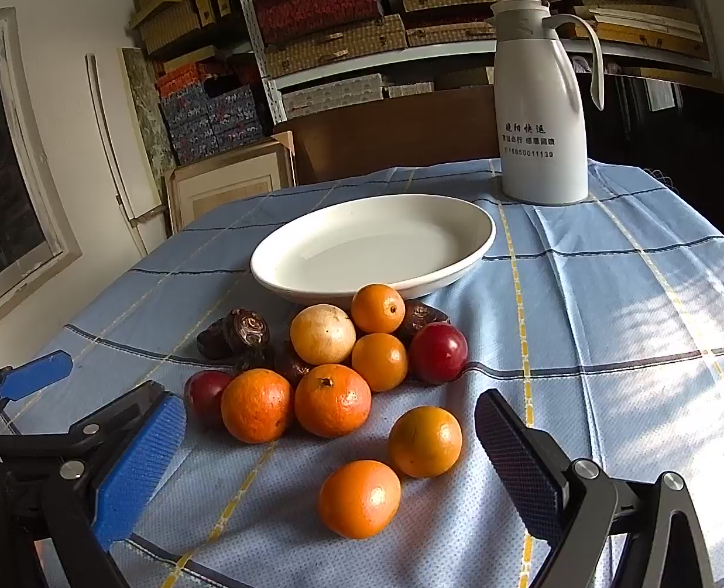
range to pixel (311, 99) (centimetres): 125
more distant: pixel (393, 258) or pixel (162, 406): pixel (393, 258)
sensor-to-pixel (618, 256) distance (centimetres): 31
measured depth of pixel (449, 76) (centimetres): 114
more distant: pixel (621, 229) or pixel (169, 575): pixel (621, 229)
